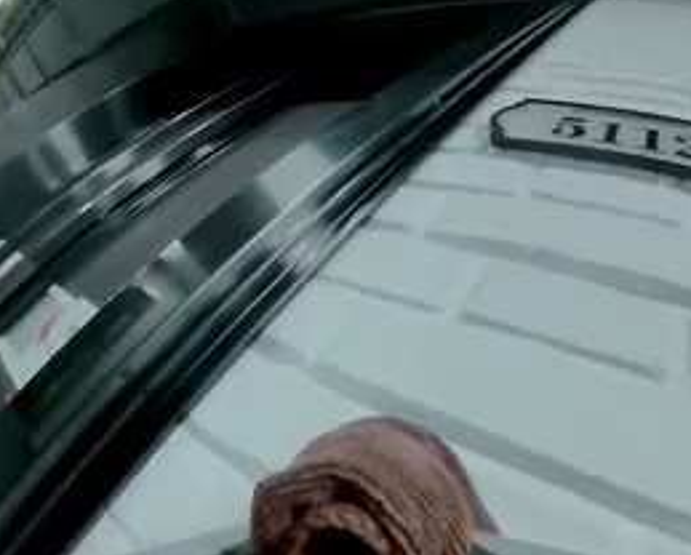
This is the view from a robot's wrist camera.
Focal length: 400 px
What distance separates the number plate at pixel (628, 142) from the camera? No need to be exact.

The depth is 12 inches.

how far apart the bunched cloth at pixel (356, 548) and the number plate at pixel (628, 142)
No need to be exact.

approx 15 inches

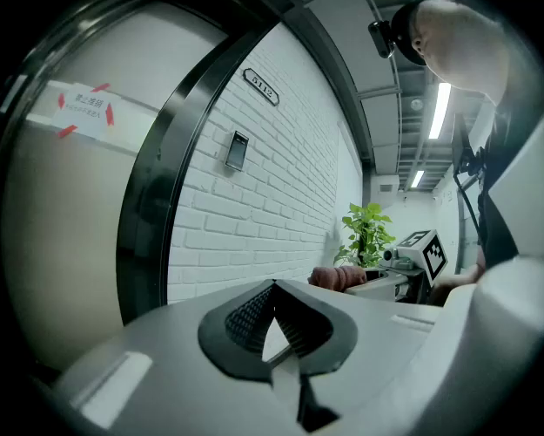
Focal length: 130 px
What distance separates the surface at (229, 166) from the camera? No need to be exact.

The depth is 18 inches.

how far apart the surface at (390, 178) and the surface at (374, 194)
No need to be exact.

approx 33 inches

